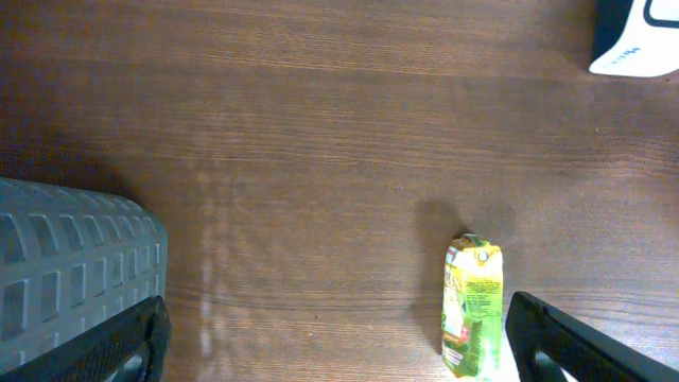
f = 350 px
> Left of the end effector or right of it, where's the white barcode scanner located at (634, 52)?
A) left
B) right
B
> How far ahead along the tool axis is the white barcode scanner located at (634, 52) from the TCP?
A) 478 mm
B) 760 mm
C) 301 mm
C
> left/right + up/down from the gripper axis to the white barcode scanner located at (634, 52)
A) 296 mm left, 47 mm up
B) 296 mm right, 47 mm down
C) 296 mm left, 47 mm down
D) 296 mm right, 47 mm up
D
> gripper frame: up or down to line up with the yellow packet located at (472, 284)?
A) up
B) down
B
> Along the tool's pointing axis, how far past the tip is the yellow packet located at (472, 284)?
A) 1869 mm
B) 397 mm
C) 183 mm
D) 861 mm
C
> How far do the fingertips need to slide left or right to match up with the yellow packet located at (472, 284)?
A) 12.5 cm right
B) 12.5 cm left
A
